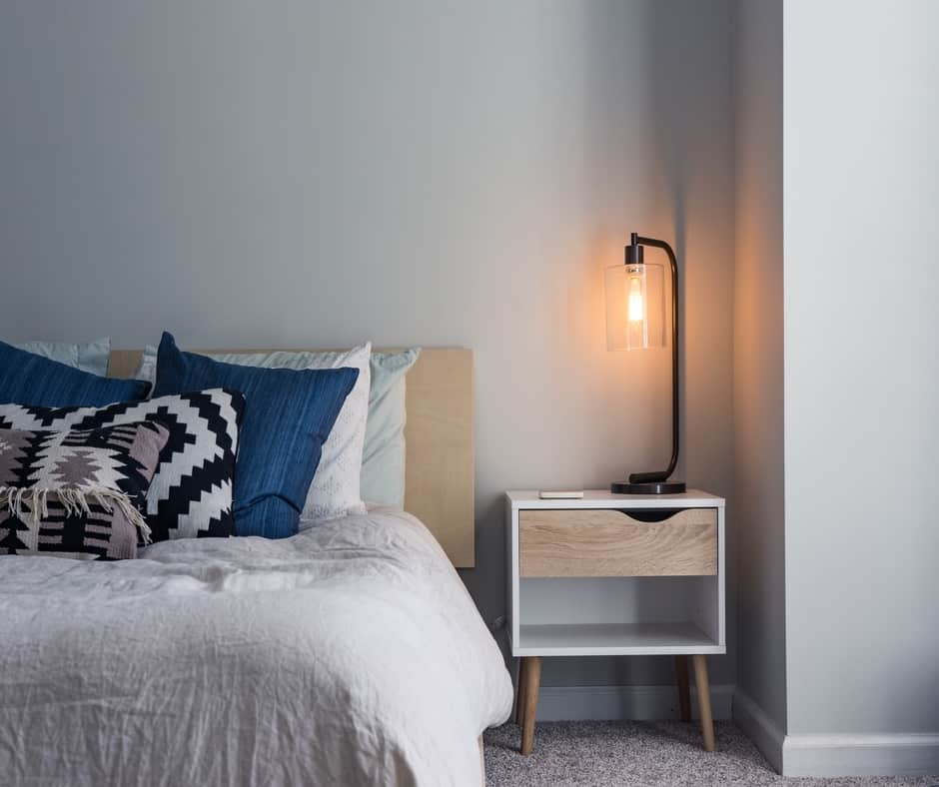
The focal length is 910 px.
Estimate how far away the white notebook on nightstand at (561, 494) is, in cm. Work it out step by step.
Opposite edges: (538, 495), (584, 495)
Actual size ~ 11.6 cm
Size in pixels = 584 - 538 = 46 px
Distance = focal length * actual size / size in pixels = 910 * 11.6 / 46 = 229.5 cm
